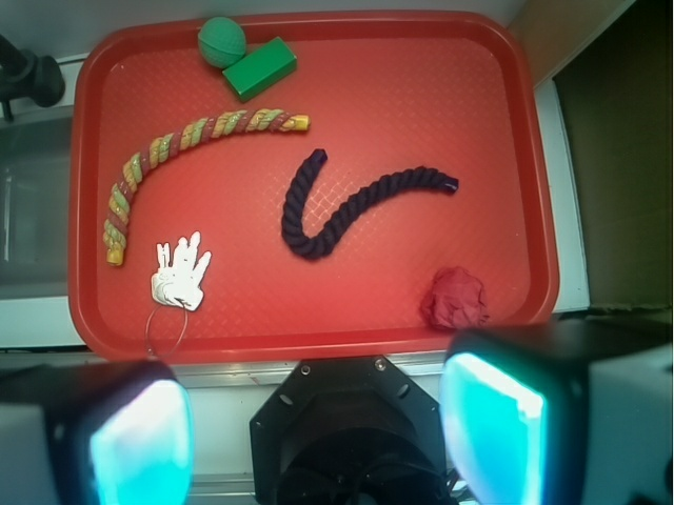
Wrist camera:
Q: Please estimate how far the keys at 182,273 lies from the spot at pixel 241,233.
Options: 3.9 centimetres | 9.6 centimetres | 6.1 centimetres | 15.0 centimetres
A: 6.1 centimetres
Q: From this vantage point, how far off is the keys at 182,273?
Options: 7.5 centimetres | 14.9 centimetres | 29.8 centimetres
A: 29.8 centimetres
Q: I need to know if the spot at pixel 245,33 is closer than 22 centimetres to the camera.
Options: Yes | No
A: No
Q: is the camera less than 44 centimetres away from the spot at pixel 333,282
Options: No | Yes
A: Yes
Q: For this image, determine the depth of the spot at pixel 176,223.
Options: 15.2 centimetres | 7.6 centimetres | 3.8 centimetres | 30.3 centimetres
A: 30.3 centimetres
